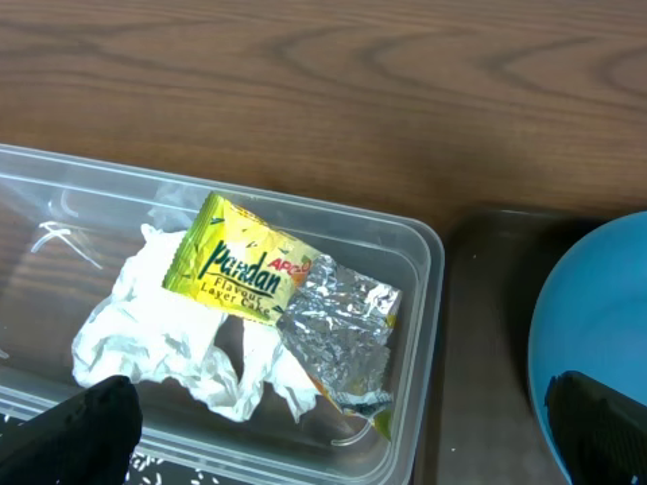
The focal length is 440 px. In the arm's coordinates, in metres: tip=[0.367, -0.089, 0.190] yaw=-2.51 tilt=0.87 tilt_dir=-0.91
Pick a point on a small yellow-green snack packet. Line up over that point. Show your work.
Small yellow-green snack packet: pixel (239, 268)
Spot straight below the gripper: (348, 422)
Offset right in the image ≈ -0.058 m
Offset up in the image ≈ 0.076 m
Image right, in the arm's axes = (cos(yaw), sin(yaw)) = (cos(-2.51), sin(-2.51)) = (-0.807, -0.590)
Image up, in the arm's axes = (-sin(yaw), cos(yaw)) = (0.590, -0.807)
Move = offset right × image right + offset up × image up = -0.058 × (-0.807, -0.590) + 0.076 × (0.590, -0.807) = (0.092, -0.027) m
Target = tip + move = (0.367, -0.089) + (0.092, -0.027) = (0.459, -0.116) m
Length of the move = √(0.092² + (-0.027)²) = 0.096 m
Lined up before the move (within 0.02 m)? 0.096 ≥ 0.02, so no
